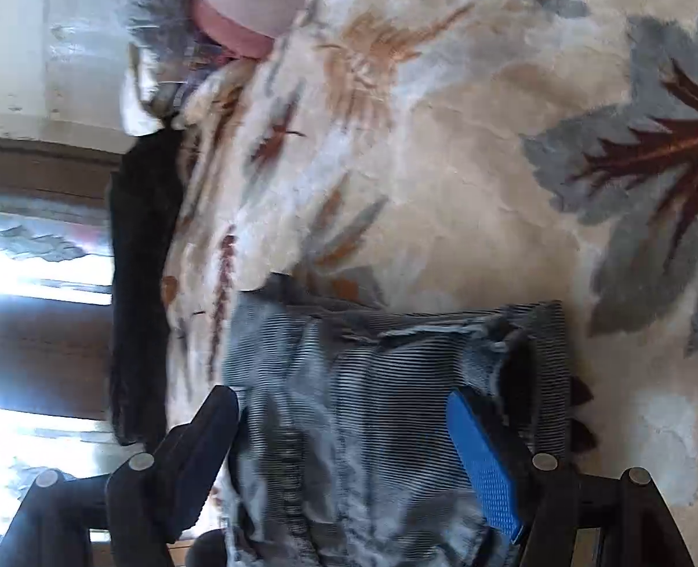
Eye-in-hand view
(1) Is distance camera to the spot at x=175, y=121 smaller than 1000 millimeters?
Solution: yes
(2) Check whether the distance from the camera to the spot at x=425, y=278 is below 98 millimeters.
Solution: no
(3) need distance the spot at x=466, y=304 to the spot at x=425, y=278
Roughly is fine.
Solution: 29 millimeters
